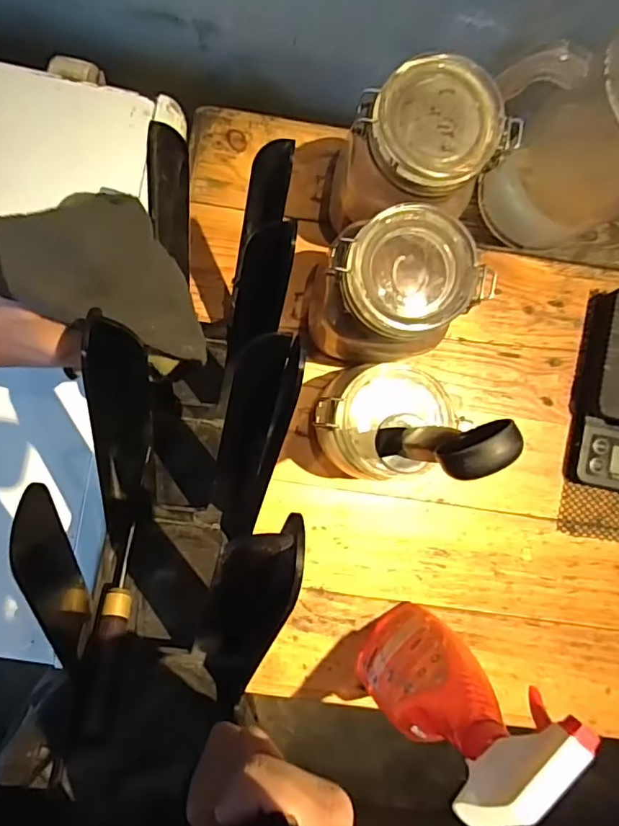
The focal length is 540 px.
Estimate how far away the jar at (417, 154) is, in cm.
46.7
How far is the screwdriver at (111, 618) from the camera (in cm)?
34.7
